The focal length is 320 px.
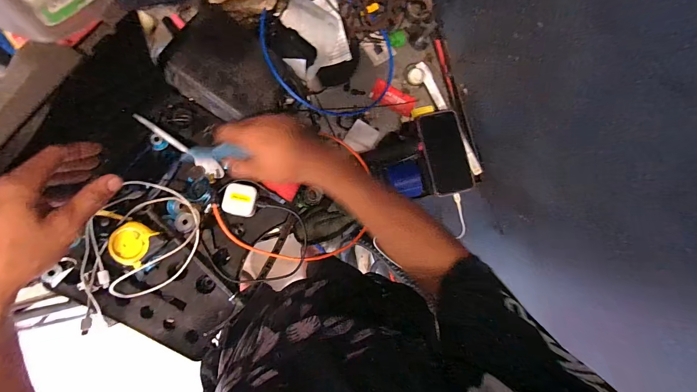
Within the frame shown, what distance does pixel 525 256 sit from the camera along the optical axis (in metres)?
0.54

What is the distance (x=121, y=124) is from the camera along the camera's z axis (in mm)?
467

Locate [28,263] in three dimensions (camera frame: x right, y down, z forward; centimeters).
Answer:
(-26.3, 5.6, 26.5)

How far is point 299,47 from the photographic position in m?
0.56

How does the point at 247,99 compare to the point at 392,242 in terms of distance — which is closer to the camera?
the point at 392,242

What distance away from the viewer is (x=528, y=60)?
45.7 cm

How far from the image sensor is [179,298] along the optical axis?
47.3cm

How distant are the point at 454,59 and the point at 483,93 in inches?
3.55

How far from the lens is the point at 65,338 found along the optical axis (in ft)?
3.89

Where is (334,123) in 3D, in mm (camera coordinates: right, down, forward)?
(-25, -132, 586)

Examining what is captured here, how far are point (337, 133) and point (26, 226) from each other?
42.7 centimetres

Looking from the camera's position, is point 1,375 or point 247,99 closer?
point 1,375

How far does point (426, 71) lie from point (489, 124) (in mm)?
153

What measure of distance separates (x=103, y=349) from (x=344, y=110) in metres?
1.44

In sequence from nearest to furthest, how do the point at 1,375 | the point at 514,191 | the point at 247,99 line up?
the point at 1,375 → the point at 247,99 → the point at 514,191

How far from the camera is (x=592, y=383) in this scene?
24.7 cm

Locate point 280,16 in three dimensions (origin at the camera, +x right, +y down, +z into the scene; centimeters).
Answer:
(-11.9, -31.2, 56.2)

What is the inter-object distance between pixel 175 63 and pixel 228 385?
409 millimetres

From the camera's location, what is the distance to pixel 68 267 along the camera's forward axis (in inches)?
17.67

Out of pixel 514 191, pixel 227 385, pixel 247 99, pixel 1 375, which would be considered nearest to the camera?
pixel 1 375

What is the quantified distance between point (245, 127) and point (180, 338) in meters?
0.32

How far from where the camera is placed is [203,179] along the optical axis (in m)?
0.50

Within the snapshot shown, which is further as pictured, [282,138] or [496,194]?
[496,194]
